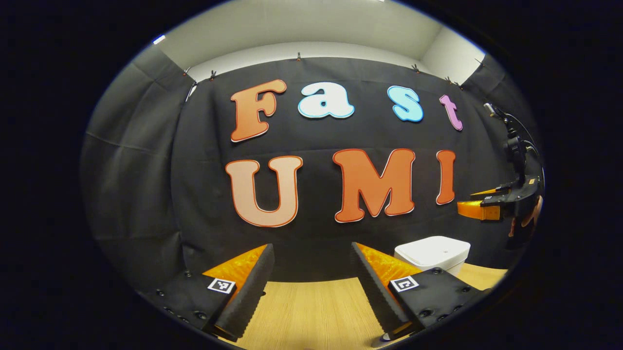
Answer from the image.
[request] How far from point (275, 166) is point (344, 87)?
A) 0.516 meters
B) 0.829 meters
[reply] A
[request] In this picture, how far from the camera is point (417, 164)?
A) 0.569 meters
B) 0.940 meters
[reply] A
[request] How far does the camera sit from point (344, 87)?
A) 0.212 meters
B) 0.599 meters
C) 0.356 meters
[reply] B
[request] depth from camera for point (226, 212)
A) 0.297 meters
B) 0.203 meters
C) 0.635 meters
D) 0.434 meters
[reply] C
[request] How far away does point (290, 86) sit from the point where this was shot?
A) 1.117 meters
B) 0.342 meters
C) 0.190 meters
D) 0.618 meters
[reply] D
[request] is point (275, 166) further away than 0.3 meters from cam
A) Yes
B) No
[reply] A
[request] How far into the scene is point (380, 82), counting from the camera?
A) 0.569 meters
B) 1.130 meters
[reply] A
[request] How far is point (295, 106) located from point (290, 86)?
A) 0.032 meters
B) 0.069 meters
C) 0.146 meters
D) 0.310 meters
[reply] C
